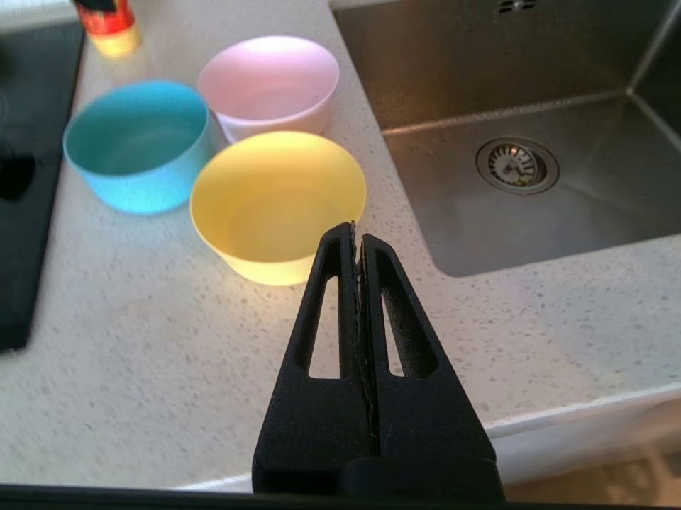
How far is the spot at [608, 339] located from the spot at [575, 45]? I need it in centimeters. Estimated: 54.9 centimeters.
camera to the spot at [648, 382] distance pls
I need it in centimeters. It's roughly 29.1 centimeters from the lens.
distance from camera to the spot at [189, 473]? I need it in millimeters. Somewhere near 258 millimeters.
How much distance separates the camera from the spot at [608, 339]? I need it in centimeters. Depth: 30.7 centimeters.
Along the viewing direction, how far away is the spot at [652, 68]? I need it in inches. That's 28.3 inches.
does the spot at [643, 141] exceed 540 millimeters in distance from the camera Yes.
